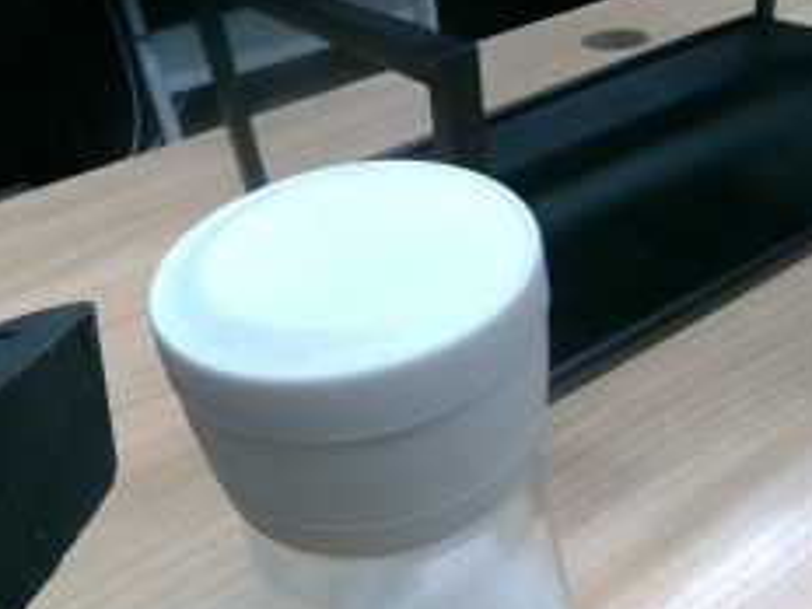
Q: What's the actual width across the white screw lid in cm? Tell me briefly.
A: Maybe 5.1 cm.
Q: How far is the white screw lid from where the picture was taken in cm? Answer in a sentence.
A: It's about 10.1 cm away.
